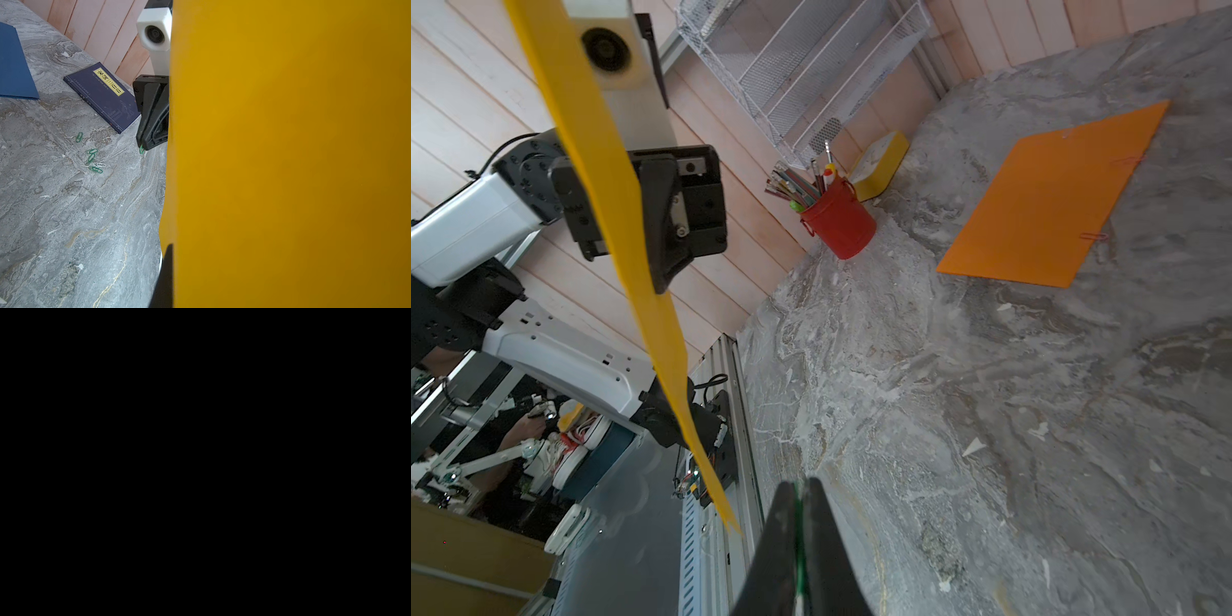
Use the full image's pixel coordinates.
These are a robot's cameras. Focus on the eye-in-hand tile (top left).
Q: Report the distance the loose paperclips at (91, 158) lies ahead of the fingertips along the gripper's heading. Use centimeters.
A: 27.5cm more.
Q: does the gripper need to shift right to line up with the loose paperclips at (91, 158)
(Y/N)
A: N
